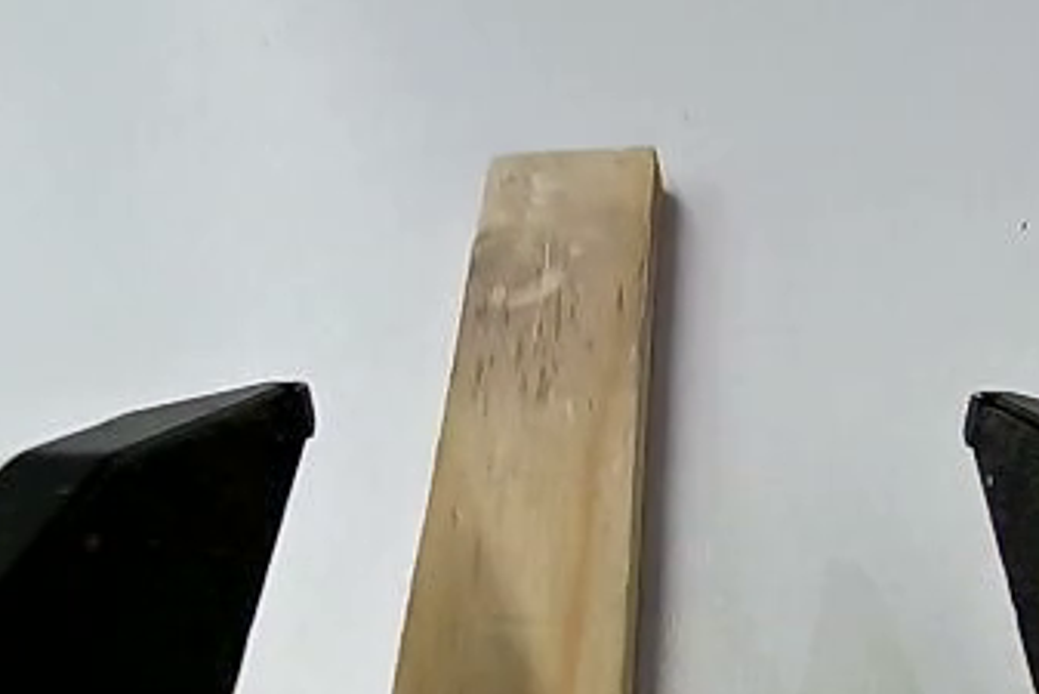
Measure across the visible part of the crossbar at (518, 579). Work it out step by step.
True size ≈ 2.7 cm
Edge pixels: (414, 573), (636, 586)
Size in the image = √((636 − 414)² + (586 − 573)²) = 222 px
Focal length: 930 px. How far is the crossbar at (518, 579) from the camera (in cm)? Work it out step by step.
Distance from the camera = focal length × true size / size in the image = 930 × 2.7 / 222 = 11.3 cm
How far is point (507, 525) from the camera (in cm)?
11.5
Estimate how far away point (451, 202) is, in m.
0.158
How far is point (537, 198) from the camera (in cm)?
14.1
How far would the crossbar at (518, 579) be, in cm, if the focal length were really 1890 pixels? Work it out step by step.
Distance from the camera = focal length × true size / size in the image = 1890 × 2.7 / 222 = 23.0 cm
